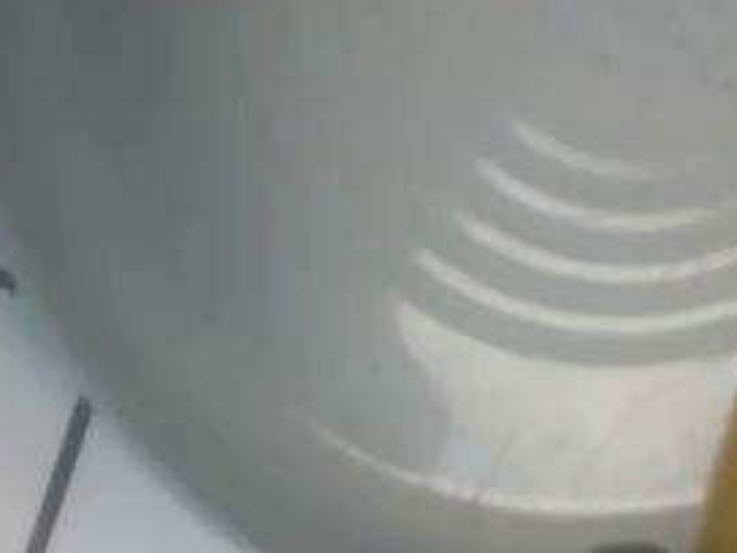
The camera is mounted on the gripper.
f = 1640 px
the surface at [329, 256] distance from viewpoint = 216 millimeters
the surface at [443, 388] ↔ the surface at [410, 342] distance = 8 millimeters
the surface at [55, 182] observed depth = 200 millimeters
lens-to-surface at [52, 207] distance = 199 millimeters
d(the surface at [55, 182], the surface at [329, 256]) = 38 millimeters
